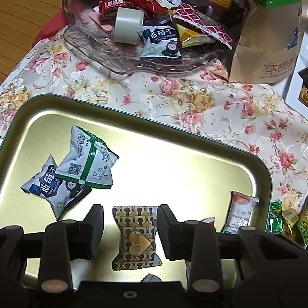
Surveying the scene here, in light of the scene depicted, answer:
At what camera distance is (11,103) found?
0.28 meters

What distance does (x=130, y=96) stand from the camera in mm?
313

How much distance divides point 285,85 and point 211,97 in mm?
141

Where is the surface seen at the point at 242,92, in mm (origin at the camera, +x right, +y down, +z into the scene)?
(117, -79, 316)

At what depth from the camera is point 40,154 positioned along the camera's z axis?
281 mm

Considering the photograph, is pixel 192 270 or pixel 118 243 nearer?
pixel 192 270

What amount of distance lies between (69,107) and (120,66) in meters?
0.08

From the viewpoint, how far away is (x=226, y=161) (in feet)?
1.03

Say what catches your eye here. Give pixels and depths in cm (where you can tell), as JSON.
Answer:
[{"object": "tall paper bag", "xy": [271, 1], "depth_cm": 23.7}, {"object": "gold tray", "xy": [173, 146], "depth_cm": 30.8}, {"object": "brown patterned packet", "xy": [136, 241], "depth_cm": 25.7}, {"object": "glass dish", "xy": [128, 53]}]

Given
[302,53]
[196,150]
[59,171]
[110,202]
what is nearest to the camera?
[59,171]

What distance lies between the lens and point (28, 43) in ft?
2.17

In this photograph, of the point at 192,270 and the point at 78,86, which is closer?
the point at 192,270

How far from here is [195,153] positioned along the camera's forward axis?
310mm

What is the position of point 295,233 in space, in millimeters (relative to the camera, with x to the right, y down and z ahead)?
(186, 103, 287)

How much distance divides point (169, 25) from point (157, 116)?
13.1 cm

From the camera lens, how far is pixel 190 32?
0.992ft

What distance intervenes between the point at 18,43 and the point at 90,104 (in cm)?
58.0

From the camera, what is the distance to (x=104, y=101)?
12.29 inches
